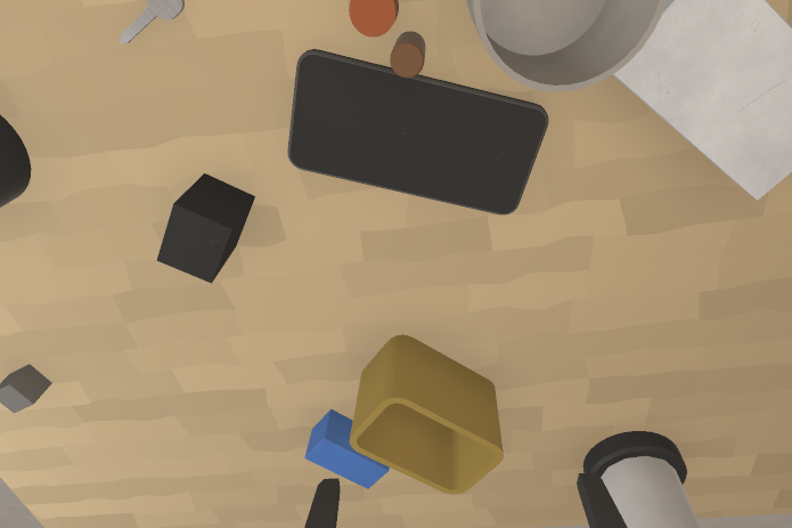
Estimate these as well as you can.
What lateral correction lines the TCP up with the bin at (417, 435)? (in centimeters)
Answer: left 0.2
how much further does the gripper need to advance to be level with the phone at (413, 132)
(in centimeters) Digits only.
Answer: 26.1
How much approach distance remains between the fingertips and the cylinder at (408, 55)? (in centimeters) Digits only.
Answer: 23.0
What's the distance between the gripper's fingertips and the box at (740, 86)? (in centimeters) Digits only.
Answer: 28.9
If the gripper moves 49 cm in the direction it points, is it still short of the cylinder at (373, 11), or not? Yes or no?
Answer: no
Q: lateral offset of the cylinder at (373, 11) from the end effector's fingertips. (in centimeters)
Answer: left 2.7
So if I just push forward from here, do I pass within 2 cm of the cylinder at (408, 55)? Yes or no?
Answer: no
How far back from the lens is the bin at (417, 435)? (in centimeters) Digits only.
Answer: 45.2
